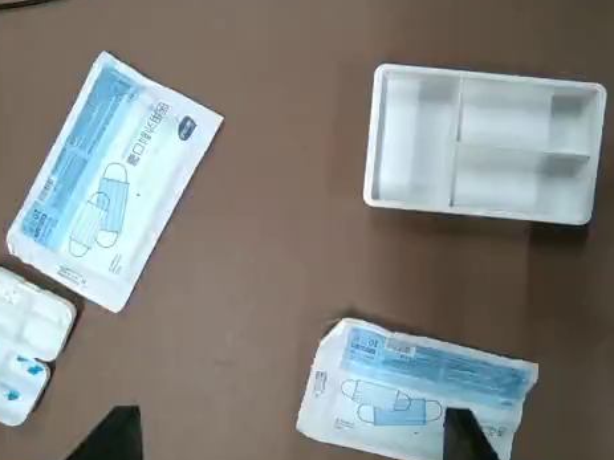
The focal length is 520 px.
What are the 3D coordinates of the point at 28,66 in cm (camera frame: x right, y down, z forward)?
(-30.2, -17.7, 57.0)

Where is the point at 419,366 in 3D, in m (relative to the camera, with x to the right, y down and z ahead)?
(0.123, 0.149, 0.553)

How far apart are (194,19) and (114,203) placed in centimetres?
21.5

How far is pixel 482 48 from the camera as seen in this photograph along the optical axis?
548mm

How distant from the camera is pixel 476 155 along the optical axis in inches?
21.77

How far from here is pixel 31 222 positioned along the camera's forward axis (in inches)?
22.31

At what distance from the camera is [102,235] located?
1.854 ft

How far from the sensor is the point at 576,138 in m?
0.546

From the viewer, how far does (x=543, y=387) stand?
0.561 metres

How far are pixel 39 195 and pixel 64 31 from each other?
0.179 m

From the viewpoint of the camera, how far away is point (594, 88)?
514 mm

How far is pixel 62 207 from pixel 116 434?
496mm

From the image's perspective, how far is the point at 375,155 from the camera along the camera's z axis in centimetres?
54.4

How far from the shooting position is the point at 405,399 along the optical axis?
0.555 meters

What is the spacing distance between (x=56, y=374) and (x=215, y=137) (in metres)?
0.324

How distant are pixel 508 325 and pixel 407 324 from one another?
4.41 inches

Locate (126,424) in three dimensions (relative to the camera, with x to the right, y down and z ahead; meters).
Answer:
(-0.046, 0.049, 0.129)

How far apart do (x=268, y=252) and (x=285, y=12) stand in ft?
0.845
